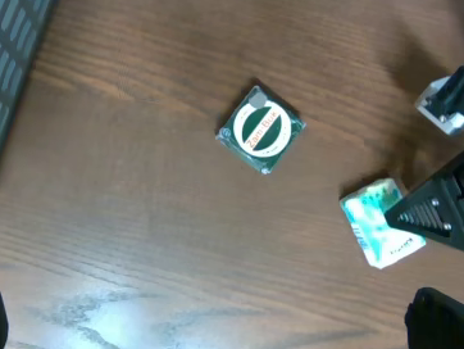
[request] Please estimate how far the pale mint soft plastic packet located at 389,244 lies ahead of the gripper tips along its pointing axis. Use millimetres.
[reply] 257 mm.
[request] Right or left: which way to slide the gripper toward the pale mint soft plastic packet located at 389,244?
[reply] Right.
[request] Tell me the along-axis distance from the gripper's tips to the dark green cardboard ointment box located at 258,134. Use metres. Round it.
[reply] 0.31 m.
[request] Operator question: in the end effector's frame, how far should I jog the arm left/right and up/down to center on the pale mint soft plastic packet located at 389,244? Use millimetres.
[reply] Right 180 mm, down 173 mm.
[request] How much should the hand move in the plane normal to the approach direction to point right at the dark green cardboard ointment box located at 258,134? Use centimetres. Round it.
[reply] Right 5 cm, down 8 cm.
